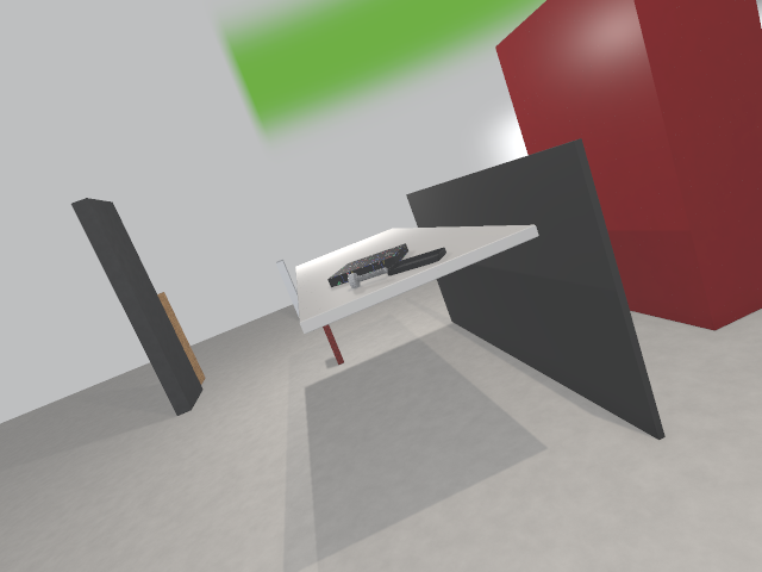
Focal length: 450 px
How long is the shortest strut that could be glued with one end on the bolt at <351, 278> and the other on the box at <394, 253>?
11.0 centimeters

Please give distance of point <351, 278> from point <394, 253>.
21.9 centimeters

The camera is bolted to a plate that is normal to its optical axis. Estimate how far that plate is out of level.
80°

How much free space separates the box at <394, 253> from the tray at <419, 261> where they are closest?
2.7 centimeters

